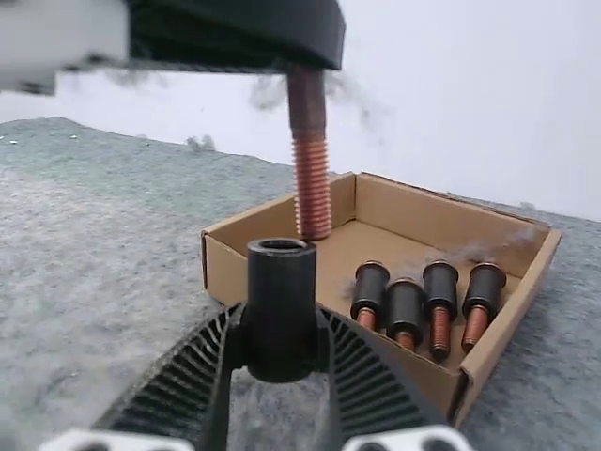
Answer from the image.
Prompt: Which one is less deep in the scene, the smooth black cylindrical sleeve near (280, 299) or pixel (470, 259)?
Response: the smooth black cylindrical sleeve near (280, 299)

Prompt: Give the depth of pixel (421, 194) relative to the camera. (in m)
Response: about 0.303 meters

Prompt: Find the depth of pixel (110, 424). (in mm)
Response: about 75 millimeters

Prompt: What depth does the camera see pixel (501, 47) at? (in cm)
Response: about 34.8 centimeters

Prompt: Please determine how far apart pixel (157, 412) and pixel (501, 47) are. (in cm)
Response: about 37.3 centimeters

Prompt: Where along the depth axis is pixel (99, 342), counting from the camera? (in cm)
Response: about 21.8 centimeters

